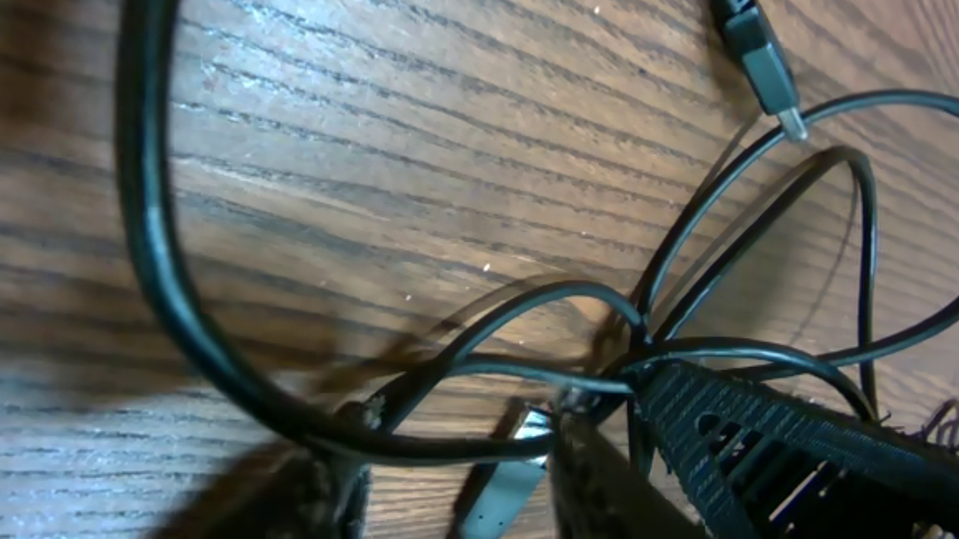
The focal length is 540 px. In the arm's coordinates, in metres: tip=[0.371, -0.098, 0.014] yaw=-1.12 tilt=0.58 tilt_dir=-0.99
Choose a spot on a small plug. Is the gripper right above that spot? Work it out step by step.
Small plug: at (752, 42)
Going straight down, the gripper lands at: (398, 362)
Error right in the picture: about 0.094 m
Error up in the picture: about 0.064 m
Picture right, in the arm's axes = (cos(yaw), sin(yaw)) = (cos(-1.12), sin(-1.12)) = (0.436, -0.900)
Picture up, in the arm's axes = (-sin(yaw), cos(yaw)) = (0.900, 0.436)
Move = error right * picture right + error up * picture up = 0.094 * (0.436, -0.900) + 0.064 * (0.900, 0.436) = (0.099, -0.057) m
New position = tip + move = (0.371, -0.098) + (0.099, -0.057) = (0.470, -0.155) m
Distance to move = sqrt(0.099^2 + (-0.057)^2) = 0.114 m
Lined up (within 0.02 m)? 0.114 >= 0.02, so no
